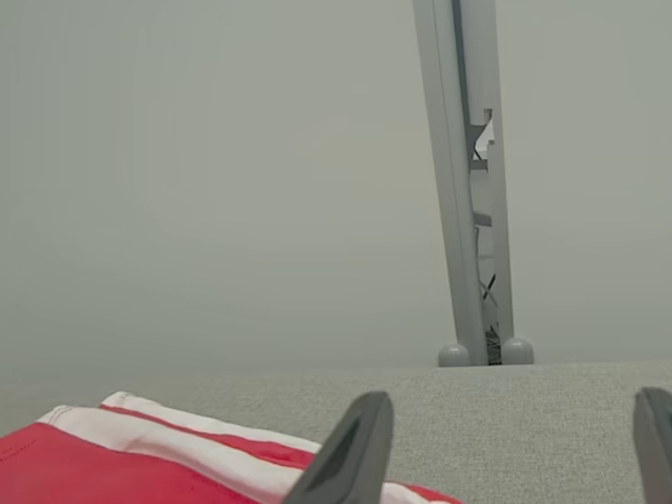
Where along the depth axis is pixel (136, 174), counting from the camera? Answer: 74.1 cm.
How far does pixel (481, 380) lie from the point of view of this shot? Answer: 38.8 cm.
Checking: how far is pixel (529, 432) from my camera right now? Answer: 31.0 cm.
